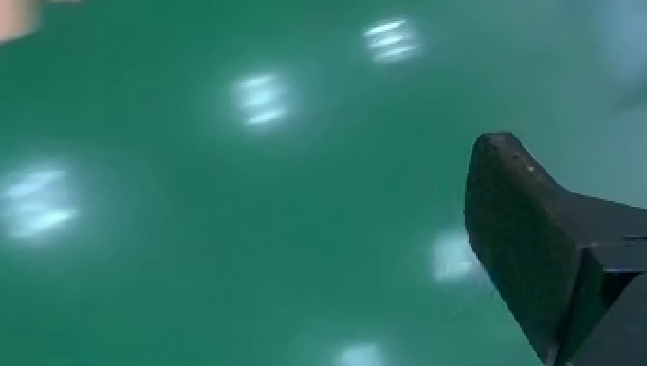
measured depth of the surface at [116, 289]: 62.8 centimeters
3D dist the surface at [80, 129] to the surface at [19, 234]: 10.1 centimeters
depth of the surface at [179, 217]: 69.6 centimeters
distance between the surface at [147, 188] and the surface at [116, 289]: 8.8 centimeters
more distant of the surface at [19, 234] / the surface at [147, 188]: The surface at [147, 188]
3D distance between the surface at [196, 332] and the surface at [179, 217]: 9.7 centimeters
